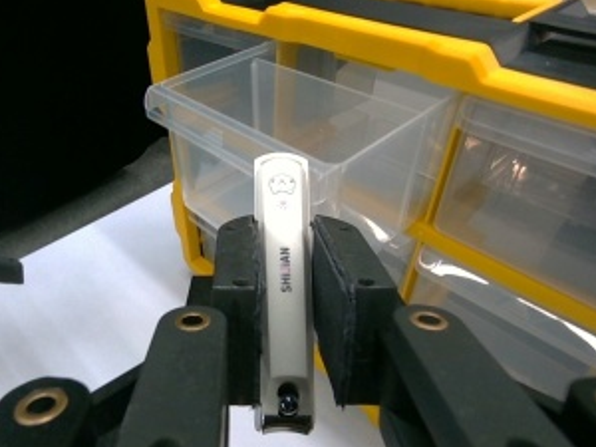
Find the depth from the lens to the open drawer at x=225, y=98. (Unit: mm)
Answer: Roughly 261 mm
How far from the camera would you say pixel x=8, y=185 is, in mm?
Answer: Roughly 1320 mm
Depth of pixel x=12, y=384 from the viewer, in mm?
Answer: Roughly 387 mm
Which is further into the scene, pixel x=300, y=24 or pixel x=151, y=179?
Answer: Pixel x=151, y=179
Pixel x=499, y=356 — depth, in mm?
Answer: Roughly 271 mm
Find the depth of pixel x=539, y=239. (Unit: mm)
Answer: Roughly 223 mm
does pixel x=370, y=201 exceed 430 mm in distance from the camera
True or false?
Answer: False
